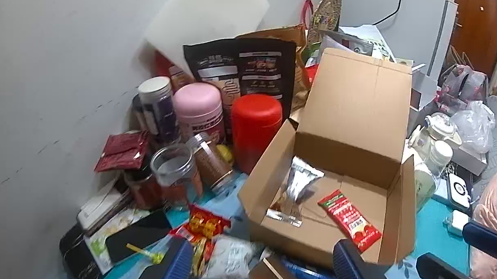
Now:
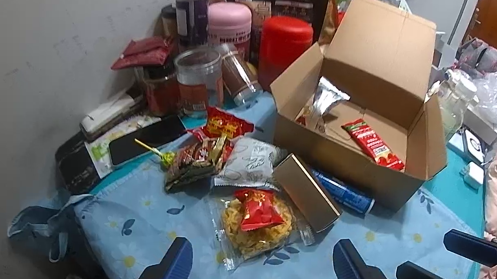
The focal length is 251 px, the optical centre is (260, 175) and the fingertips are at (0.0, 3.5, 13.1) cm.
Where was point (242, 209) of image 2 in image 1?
out of view
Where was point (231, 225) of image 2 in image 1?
out of view
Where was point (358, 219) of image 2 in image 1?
out of view
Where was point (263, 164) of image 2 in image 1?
[239, 267]
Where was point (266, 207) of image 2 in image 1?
out of view
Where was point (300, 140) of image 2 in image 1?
[272, 239]
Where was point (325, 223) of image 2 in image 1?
out of view
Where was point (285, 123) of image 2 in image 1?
[256, 226]
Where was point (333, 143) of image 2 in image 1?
[301, 242]
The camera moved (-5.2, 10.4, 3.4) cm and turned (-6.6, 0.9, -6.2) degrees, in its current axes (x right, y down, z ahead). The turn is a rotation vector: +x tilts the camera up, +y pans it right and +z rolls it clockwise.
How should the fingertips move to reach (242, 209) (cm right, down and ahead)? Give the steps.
In image 1: out of view, so can't triangulate
Depth by eye ≈ 31.6 cm
Right of the camera = (x − centre x) × depth / focal length = (242 − 260) × 31.6 / 251 = -2.3 cm
Down from the camera = (y − centre y) × depth / focal length = (209 − 175) × 31.6 / 251 = 4.3 cm
From the fingertips = (right, down, depth) − fingertips = (-2.3, 4.3, 31.6) − (0.0, 3.5, 13.1) = (-2.3, 0.8, 18.5) cm
Between the fingers? no
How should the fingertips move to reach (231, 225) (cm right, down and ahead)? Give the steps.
In image 1: out of view, so can't triangulate
Depth by eye ≈ 30.3 cm
Right of the camera = (x − centre x) × depth / focal length = (231 − 260) × 30.3 / 251 = -3.5 cm
Down from the camera = (y − centre y) × depth / focal length = (225 − 175) × 30.3 / 251 = 6.0 cm
From the fingertips = (right, down, depth) − fingertips = (-3.5, 6.0, 30.3) − (0.0, 3.5, 13.1) = (-3.5, 2.5, 17.2) cm
Between the fingers? no
